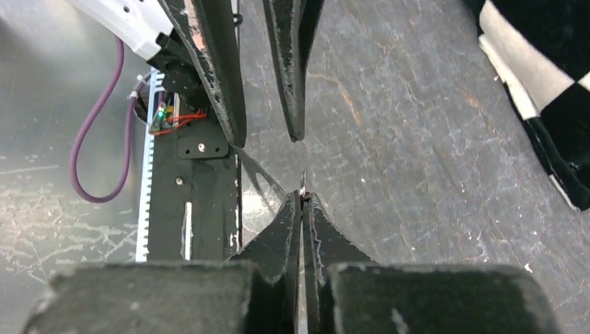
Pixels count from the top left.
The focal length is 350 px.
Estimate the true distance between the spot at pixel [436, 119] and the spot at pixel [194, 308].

The distance is about 0.503 m.

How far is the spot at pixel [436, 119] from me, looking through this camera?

Maybe 0.482 m.

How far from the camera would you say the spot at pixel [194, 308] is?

0.031 m.

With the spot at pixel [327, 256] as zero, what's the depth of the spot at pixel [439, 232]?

Around 0.355 m deeper.

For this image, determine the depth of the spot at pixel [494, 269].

Roughly 0.033 m from the viewpoint.

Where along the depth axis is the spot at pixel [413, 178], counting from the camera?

I'd estimate 0.458 m.

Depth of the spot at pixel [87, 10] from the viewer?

I'd estimate 0.335 m.

